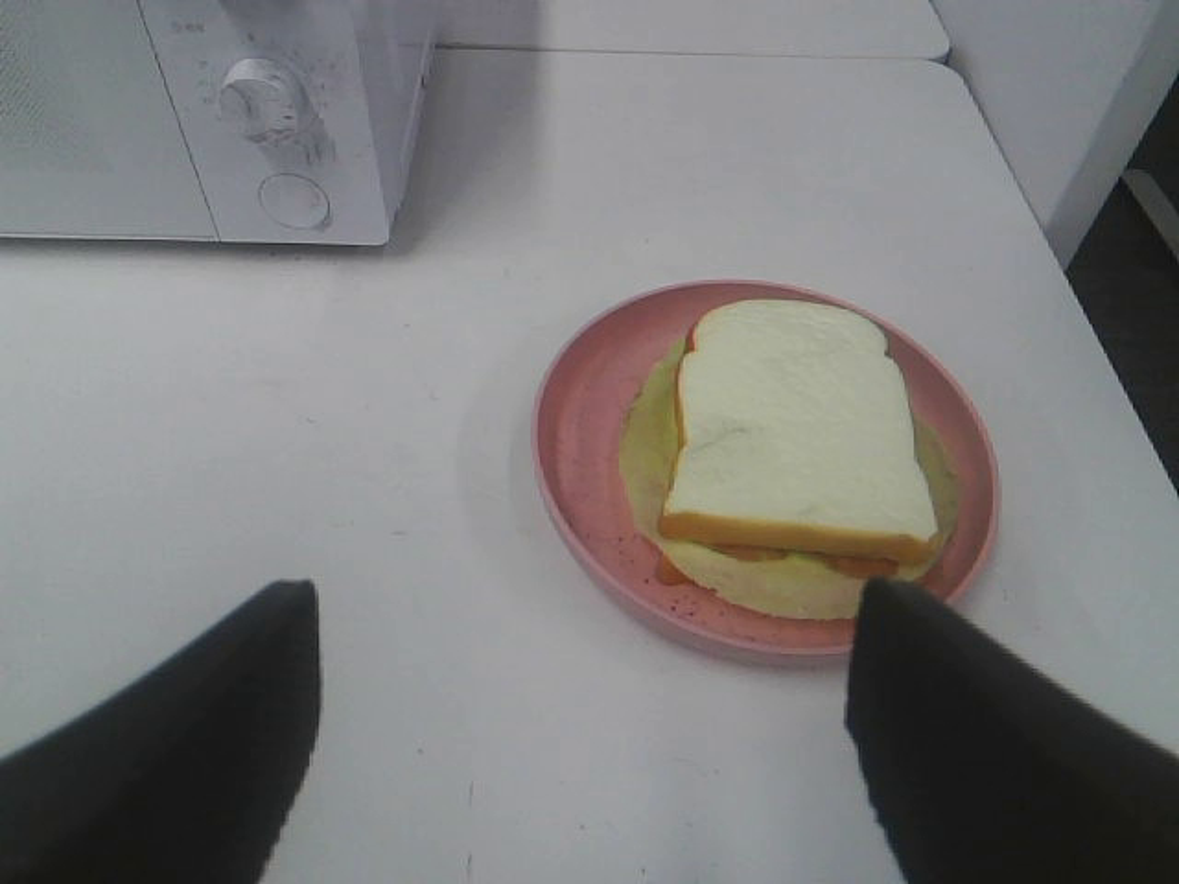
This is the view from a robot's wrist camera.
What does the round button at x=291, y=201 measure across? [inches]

1.4 inches.

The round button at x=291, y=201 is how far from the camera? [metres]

0.491 metres.

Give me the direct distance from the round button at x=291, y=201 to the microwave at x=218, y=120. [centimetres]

5.4 centimetres.

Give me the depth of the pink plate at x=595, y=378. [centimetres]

46.1 centimetres.

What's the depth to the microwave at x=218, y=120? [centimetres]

45.4 centimetres.

